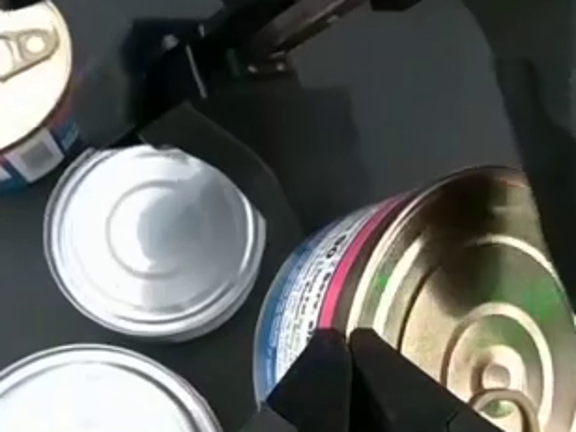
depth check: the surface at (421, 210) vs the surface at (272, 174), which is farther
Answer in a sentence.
That would be the surface at (272, 174).
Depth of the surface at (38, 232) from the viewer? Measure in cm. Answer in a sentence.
The surface at (38, 232) sits about 27.0 centimeters away.
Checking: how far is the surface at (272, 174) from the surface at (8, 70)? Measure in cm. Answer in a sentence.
They're about 14.5 centimeters apart.
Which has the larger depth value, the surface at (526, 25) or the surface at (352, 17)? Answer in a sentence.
I'd go with the surface at (352, 17).
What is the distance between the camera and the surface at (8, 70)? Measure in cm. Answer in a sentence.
It's 24.8 centimeters away.
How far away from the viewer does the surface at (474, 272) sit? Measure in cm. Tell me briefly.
Estimated at 12.4 centimeters.
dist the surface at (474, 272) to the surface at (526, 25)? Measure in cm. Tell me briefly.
4.8 centimeters or so.
